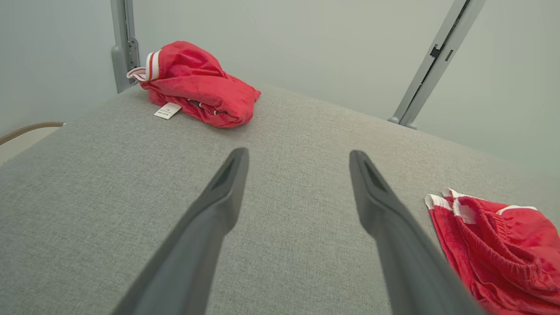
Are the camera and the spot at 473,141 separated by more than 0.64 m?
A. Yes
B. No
A
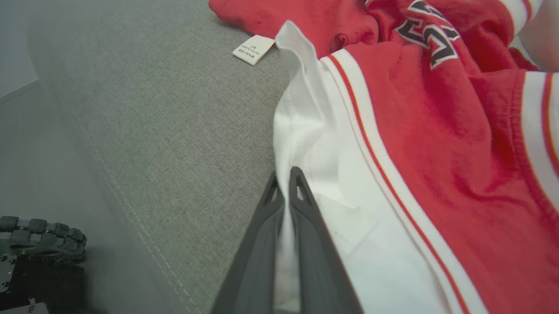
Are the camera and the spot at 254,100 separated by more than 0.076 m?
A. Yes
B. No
A
